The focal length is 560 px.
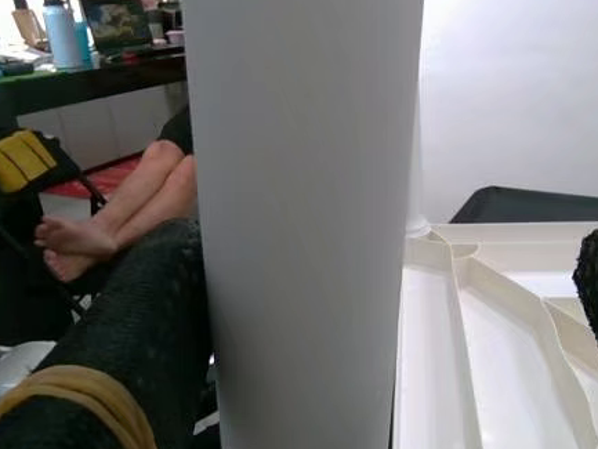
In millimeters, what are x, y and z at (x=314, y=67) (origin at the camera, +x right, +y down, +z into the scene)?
(2, -19, 66)

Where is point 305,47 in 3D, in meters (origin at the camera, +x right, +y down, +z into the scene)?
(0.001, -0.021, 0.065)

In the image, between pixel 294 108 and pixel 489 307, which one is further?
pixel 489 307

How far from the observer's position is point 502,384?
17.56 inches

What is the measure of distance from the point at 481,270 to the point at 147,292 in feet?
1.763

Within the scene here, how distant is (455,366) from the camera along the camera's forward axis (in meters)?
0.454

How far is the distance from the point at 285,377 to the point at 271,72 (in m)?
0.044

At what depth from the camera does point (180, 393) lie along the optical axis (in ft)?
0.239

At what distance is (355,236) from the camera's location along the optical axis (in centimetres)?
7.5

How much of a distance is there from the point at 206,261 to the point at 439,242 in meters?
0.530

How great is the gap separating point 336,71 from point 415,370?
1.370ft

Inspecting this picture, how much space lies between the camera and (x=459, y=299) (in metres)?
0.556

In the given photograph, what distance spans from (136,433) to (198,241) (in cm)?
3.6

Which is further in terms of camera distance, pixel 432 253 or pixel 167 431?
pixel 432 253

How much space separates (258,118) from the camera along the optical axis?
0.070m

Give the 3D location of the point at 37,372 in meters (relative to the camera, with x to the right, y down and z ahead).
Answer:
(-0.029, 0.017, 0.065)

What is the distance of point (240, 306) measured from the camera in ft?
0.267

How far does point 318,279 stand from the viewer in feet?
0.252

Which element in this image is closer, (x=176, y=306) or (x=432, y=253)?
(x=176, y=306)

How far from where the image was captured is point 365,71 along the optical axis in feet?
0.220
